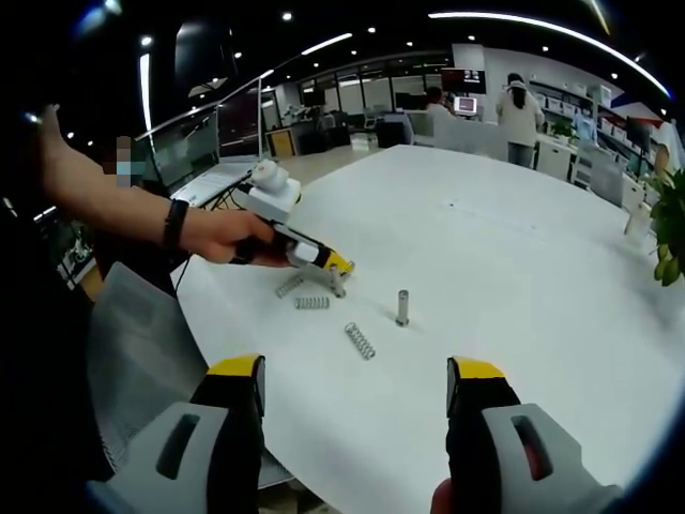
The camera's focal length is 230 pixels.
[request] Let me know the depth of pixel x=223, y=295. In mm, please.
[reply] 379 millimetres.
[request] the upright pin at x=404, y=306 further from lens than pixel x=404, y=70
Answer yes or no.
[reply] No.
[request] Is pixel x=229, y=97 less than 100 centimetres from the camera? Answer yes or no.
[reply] Yes.
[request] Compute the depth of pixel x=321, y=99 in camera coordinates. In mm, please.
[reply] 4484 millimetres.
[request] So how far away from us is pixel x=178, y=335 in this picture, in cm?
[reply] 34.3 centimetres.
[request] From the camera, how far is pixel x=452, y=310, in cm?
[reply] 28.6 centimetres.
